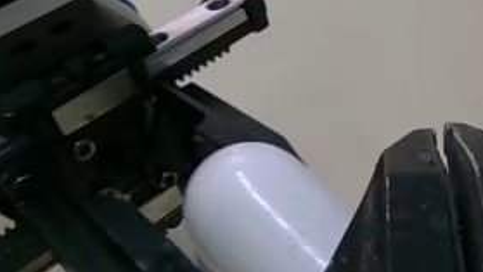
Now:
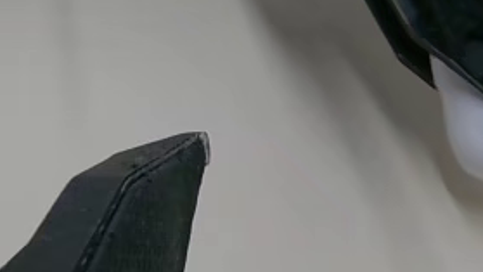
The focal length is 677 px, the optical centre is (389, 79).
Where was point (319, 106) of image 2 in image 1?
out of view
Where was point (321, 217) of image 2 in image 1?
out of view
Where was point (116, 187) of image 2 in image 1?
on the gripper
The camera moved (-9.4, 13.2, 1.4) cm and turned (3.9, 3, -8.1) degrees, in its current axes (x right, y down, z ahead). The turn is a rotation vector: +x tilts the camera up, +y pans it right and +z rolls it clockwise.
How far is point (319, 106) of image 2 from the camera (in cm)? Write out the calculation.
Same point in image 1: out of view, so can't triangulate
Depth by eye ≈ 24.1 cm
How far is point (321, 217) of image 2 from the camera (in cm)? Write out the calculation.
Same point in image 1: out of view, so can't triangulate
Depth by eye ≈ 21.1 cm
